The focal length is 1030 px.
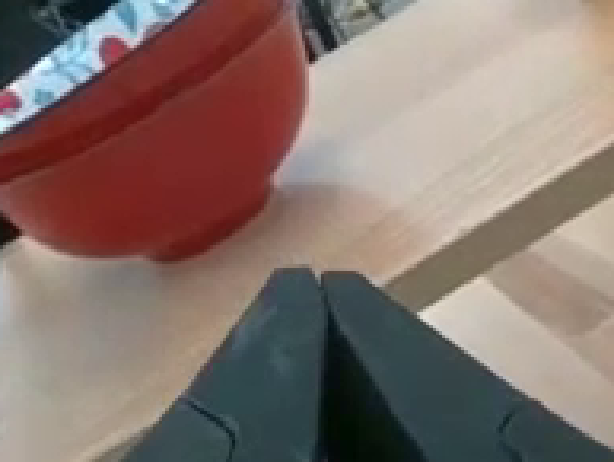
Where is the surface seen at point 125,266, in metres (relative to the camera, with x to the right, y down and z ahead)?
(-0.061, 0.011, 0.344)

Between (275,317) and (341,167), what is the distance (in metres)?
0.231

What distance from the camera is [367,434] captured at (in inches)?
3.30

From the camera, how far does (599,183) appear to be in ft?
0.849

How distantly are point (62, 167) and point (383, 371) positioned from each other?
197 mm

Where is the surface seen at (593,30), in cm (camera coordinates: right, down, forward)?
(8.6, -6.1, 31.7)

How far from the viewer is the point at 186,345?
273 millimetres

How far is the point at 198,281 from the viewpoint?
0.302 meters

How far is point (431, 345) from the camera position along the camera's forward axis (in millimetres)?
87

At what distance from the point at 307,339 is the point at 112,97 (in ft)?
0.597

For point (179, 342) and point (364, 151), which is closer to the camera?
point (179, 342)

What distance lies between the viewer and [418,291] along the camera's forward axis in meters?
0.255

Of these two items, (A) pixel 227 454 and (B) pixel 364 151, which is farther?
(B) pixel 364 151

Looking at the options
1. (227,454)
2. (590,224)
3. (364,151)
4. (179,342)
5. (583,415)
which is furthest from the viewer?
(590,224)

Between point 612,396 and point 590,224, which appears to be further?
point 590,224

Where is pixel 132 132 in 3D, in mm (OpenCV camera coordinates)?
(-45, -25, 262)

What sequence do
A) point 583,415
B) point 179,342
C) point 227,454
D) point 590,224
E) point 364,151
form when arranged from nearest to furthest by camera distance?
point 227,454
point 179,342
point 364,151
point 583,415
point 590,224

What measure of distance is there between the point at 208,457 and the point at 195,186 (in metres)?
0.218

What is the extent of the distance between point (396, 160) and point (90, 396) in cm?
11.0

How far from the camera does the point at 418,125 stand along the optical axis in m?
0.323

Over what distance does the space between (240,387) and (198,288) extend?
0.223m

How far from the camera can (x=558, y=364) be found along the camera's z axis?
0.440 metres

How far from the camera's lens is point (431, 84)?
0.347 meters
